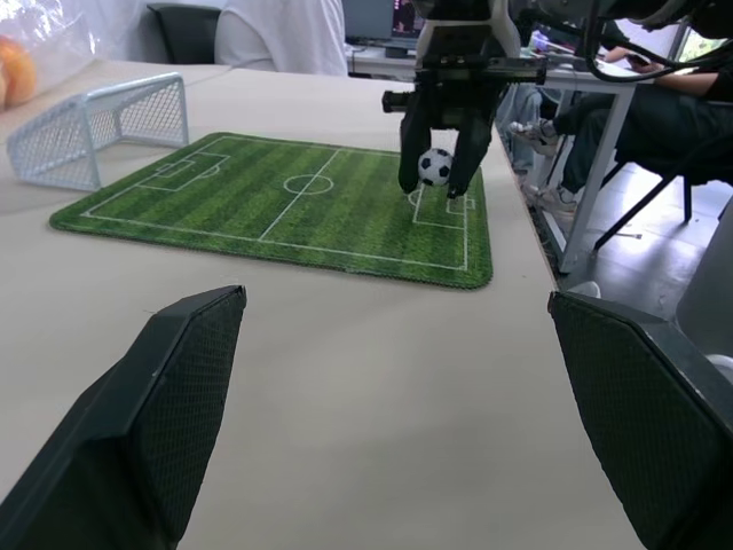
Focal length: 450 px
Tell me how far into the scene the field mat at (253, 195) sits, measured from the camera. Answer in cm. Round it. 29
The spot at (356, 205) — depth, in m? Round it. 0.28
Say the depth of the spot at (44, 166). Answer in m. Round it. 0.30
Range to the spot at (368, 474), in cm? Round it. 13
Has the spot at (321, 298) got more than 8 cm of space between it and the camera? yes
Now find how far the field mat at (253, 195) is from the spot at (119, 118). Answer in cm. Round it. 17
